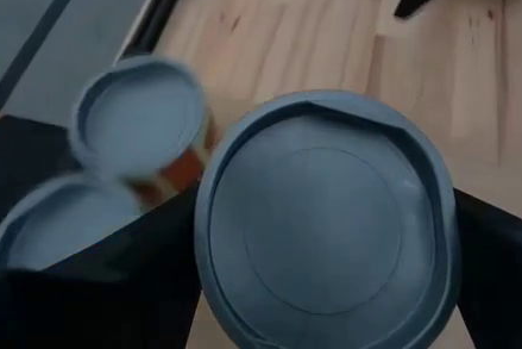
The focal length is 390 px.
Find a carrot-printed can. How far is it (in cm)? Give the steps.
Pixel: (143, 130)
Opposite edges: (111, 178), (186, 68)
Span in the image = sqrt((186 - 111)**2 + (178 - 68)**2) = 133 px
Physical span ~ 6.4 cm
Depth = focal length * physical span / span in the image = 390 * 6.4 / 133 = 18.8 cm
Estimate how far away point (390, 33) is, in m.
0.442
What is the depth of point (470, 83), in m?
0.410
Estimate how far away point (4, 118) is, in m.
1.344
